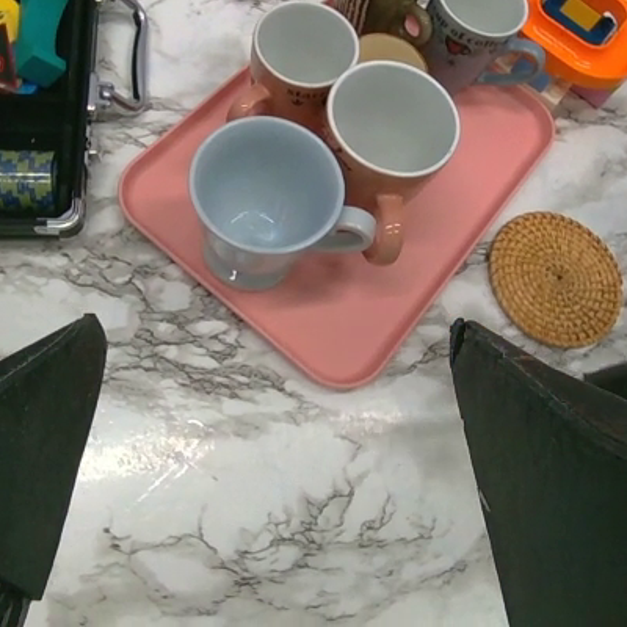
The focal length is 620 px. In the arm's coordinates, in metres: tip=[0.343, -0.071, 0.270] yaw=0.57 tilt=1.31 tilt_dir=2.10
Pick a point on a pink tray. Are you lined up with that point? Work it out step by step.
Pink tray: pixel (340, 314)
Where the gripper would land, going straight down: (217, 459)
Gap right in the image ≈ 0.079 m
Gap up in the image ≈ 0.097 m
Image right, in the arm's axes = (cos(yaw), sin(yaw)) = (cos(0.57), sin(0.57)) = (0.842, 0.540)
Image up, in the arm's axes = (-sin(yaw), cos(yaw)) = (-0.540, 0.842)
Move = gap right · image right + gap up · image up = 0.079 · (0.842, 0.540) + 0.097 · (-0.540, 0.842) = (0.014, 0.124) m
Target = tip + move = (0.343, -0.071) + (0.014, 0.124) = (0.357, 0.053) m
Length of the move = √(0.014² + 0.124²) = 0.125 m
Lined up (within 0.02 m)? 0.125 ≥ 0.02, so no
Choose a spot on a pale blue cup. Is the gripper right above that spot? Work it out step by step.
Pale blue cup: pixel (268, 188)
Where the gripper would land, going straight down: (217, 459)
Gap right in the image ≈ 0.021 m
Gap up in the image ≈ 0.159 m
Image right, in the arm's axes = (cos(yaw), sin(yaw)) = (cos(0.57), sin(0.57)) = (0.842, 0.540)
Image up, in the arm's axes = (-sin(yaw), cos(yaw)) = (-0.540, 0.842)
Move = gap right · image right + gap up · image up = 0.021 · (0.842, 0.540) + 0.159 · (-0.540, 0.842) = (-0.068, 0.145) m
Target = tip + move = (0.343, -0.071) + (-0.068, 0.145) = (0.275, 0.074) m
Length of the move = √((-0.068)² + 0.145²) = 0.160 m
Lined up (within 0.02 m)? 0.160 ≥ 0.02, so no
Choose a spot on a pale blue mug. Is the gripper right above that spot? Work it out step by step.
Pale blue mug: pixel (477, 7)
Where the gripper would land, going straight down: (217, 459)
Gap right in the image ≈ 0.167 m
Gap up in the image ≈ 0.313 m
Image right, in the arm's axes = (cos(yaw), sin(yaw)) = (cos(0.57), sin(0.57)) = (0.842, 0.540)
Image up, in the arm's axes = (-sin(yaw), cos(yaw)) = (-0.540, 0.842)
Move = gap right · image right + gap up · image up = 0.167 · (0.842, 0.540) + 0.313 · (-0.540, 0.842) = (-0.028, 0.354) m
Target = tip + move = (0.343, -0.071) + (-0.028, 0.354) = (0.315, 0.283) m
Length of the move = √((-0.028)² + 0.354²) = 0.355 m
Lined up (within 0.02 m)? 0.355 ≥ 0.02, so no
